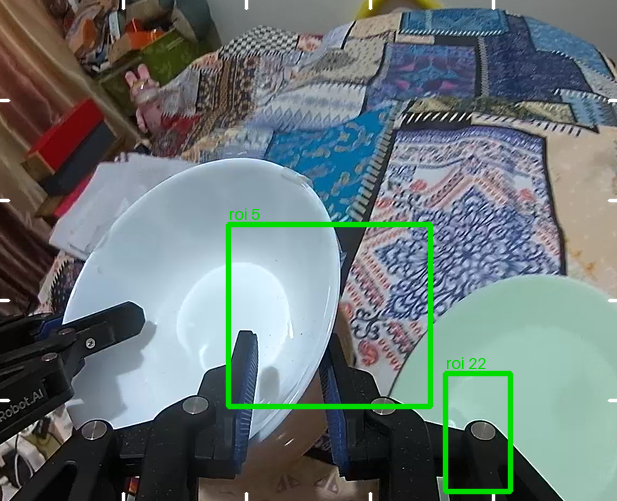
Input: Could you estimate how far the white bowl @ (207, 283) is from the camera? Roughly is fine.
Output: Estimated at 16 cm.
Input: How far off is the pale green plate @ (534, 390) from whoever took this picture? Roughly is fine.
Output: 15 cm or so.
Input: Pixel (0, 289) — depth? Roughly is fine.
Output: Pixel (0, 289) sits about 101 cm away.
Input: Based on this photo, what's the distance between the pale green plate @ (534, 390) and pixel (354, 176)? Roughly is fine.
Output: approx 24 cm
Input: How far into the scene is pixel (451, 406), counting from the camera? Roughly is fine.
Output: Somewhere near 16 cm.
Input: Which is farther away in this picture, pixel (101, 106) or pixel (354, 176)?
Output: It would be pixel (101, 106).
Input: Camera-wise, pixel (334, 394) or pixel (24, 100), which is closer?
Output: Pixel (334, 394) sits closer.
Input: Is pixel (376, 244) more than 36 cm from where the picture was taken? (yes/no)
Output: No
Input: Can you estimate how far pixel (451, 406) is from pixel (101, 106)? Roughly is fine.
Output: Close to 171 cm.
